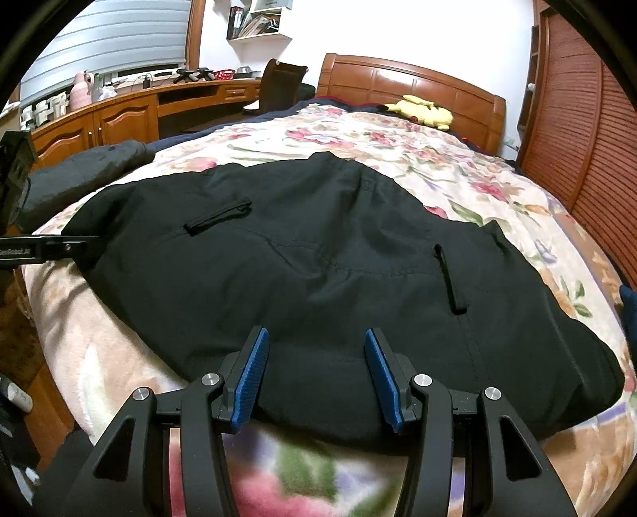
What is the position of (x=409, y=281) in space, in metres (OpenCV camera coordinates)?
(0.064, 0.006, 0.152)

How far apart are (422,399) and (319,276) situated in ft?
0.29

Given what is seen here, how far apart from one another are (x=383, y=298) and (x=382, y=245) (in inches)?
1.96

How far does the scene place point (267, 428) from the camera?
0.10 meters

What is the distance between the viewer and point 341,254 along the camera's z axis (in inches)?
6.37

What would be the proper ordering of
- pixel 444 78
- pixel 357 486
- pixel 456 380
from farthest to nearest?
pixel 444 78 > pixel 456 380 > pixel 357 486

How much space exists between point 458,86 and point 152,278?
1986mm

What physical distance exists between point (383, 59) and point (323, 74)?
45.6cm

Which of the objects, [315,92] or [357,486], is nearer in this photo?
[357,486]

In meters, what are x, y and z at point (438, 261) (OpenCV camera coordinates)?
(0.096, -0.007, 0.172)

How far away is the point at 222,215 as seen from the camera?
0.565 ft

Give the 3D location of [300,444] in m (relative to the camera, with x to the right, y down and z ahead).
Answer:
(-0.003, 0.076, 0.094)

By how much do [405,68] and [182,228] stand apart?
1.89 metres

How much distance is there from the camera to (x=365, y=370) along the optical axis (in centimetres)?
10.5

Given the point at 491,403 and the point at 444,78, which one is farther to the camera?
the point at 444,78

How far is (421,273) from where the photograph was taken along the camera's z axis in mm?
159

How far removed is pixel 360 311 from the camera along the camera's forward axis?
13.2 centimetres

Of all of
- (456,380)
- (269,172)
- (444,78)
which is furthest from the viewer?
(444,78)

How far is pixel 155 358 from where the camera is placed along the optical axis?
116 millimetres

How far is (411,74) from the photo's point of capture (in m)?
1.24

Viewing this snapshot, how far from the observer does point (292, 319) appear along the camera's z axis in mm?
123

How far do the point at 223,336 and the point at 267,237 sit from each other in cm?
7.2

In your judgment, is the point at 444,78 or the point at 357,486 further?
the point at 444,78
